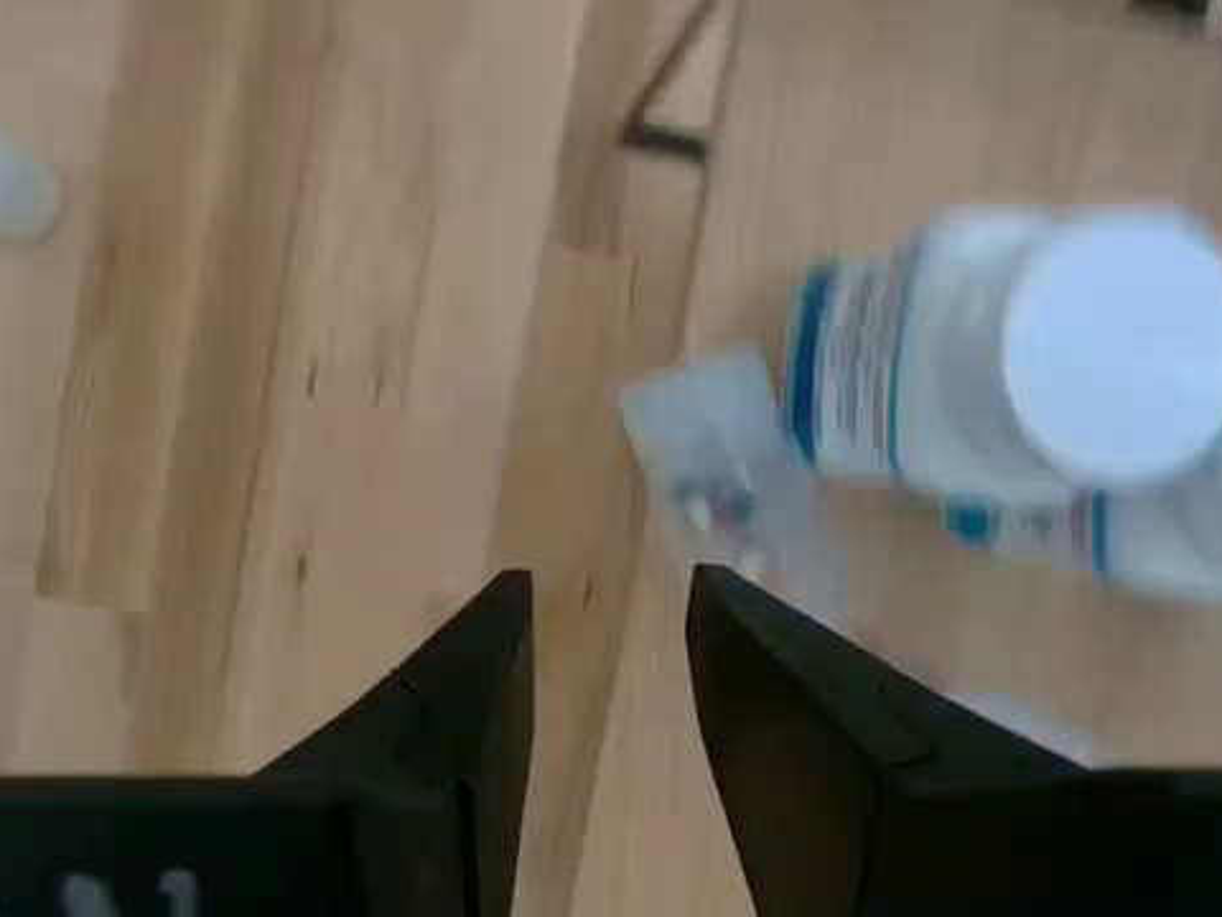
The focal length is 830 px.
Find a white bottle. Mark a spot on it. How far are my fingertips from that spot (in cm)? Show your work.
Where the fingertips would meet: pixel (612, 605), depth ≈ 10.9 cm
White bottle: pixel (1017, 357), depth ≈ 11.4 cm
Forward = object depth − fingertip depth = 11.4 − 10.9 = 0.5 cm
Right of the fingertips ≈ 5.7 cm
Down from the fingertips ≈ -3.3 cm
Distance = √(forward² + right² + down²) = √(0.5² + 5.7² + (-3.3)²) = 6.6 cm
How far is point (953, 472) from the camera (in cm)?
13.6
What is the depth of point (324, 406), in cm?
33.0
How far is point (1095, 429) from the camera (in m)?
0.11
